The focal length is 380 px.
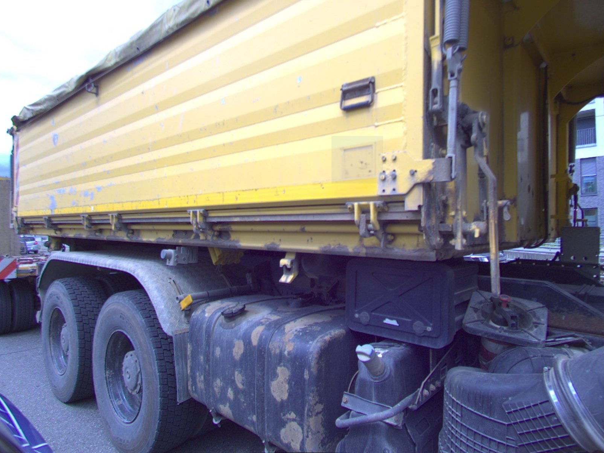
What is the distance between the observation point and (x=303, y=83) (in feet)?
4.58

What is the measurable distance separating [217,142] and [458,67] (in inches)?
48.6

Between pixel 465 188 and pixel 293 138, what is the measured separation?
952mm

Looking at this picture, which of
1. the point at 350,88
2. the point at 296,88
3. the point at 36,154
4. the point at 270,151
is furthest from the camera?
the point at 36,154

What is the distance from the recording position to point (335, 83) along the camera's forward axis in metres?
1.33

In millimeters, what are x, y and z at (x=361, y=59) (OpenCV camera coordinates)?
(169, -465, 1076)

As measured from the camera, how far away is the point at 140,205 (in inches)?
93.2

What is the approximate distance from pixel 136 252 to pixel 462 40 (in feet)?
8.69

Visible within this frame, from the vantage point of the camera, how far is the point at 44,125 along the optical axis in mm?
3420

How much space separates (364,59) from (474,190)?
48 centimetres

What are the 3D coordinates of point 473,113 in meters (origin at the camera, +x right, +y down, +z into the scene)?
(0.48, -0.31, 1.04)

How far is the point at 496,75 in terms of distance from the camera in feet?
4.00

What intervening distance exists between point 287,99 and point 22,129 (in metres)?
3.79

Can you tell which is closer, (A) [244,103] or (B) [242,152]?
(A) [244,103]

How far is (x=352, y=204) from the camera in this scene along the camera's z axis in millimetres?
1388

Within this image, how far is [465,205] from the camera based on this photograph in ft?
3.30

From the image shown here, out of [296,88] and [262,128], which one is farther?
[262,128]

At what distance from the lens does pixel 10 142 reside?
4.22 m

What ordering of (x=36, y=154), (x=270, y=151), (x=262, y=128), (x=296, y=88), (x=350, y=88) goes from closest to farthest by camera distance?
(x=350, y=88) → (x=296, y=88) → (x=270, y=151) → (x=262, y=128) → (x=36, y=154)

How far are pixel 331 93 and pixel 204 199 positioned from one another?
702 millimetres

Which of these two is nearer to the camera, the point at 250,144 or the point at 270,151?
the point at 270,151

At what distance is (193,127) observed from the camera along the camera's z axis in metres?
1.62

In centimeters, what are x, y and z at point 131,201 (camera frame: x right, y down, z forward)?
(-102, -14, 227)
